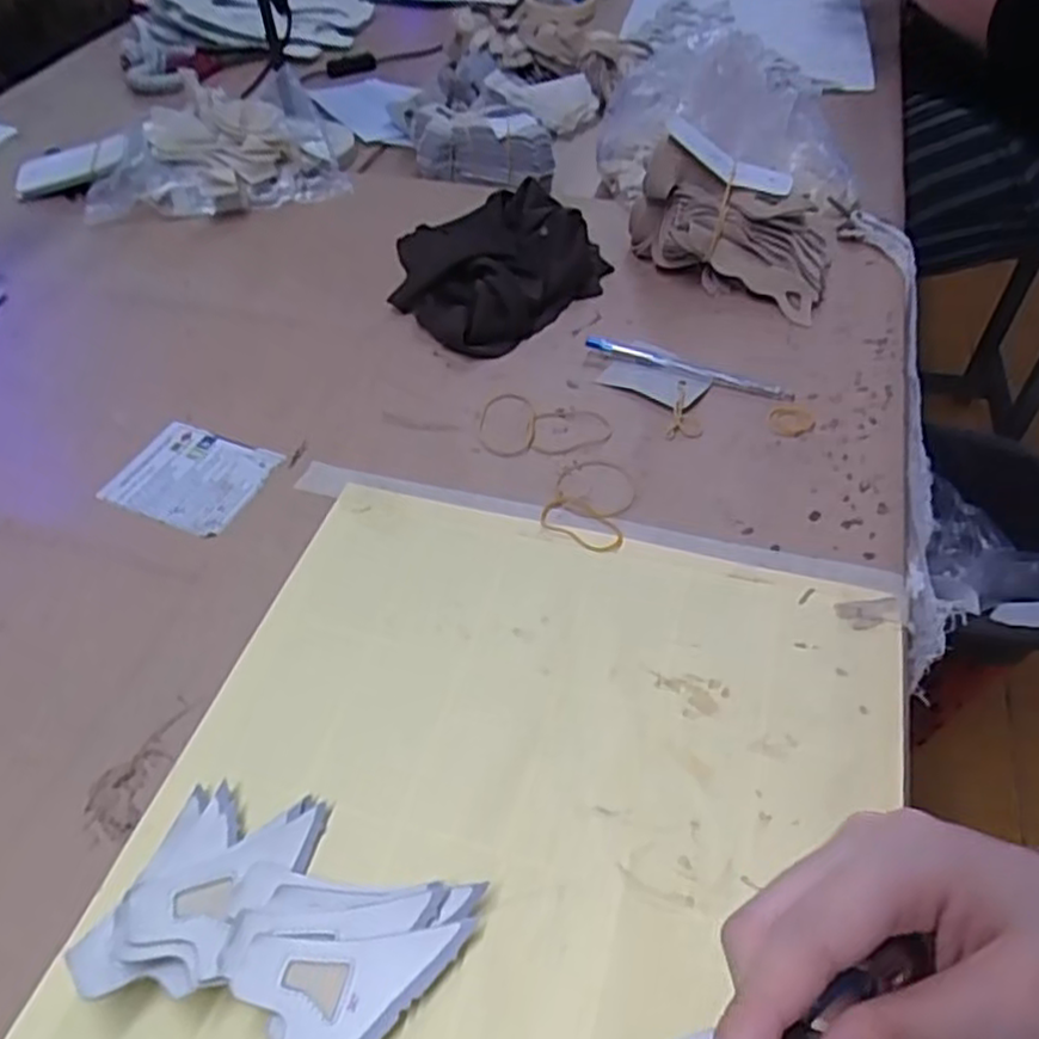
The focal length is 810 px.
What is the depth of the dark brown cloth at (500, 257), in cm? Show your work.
Opposite edges: (414, 318), (581, 213)
Real size ≈ 15.1 cm
Size in pixels = √((581 - 414)² + (318 - 213)²) = 197 px
Distance from the camera = focal length · real size / size in pixels = 810 · 15.1 / 197 = 62.1 cm
